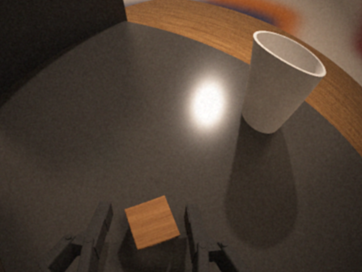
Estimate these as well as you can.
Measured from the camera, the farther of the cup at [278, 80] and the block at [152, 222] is the cup.
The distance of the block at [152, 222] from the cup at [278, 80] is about 17.0 cm.
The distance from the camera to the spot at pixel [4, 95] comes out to 27.9 cm.
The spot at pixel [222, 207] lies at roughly 16.3 cm from the camera.
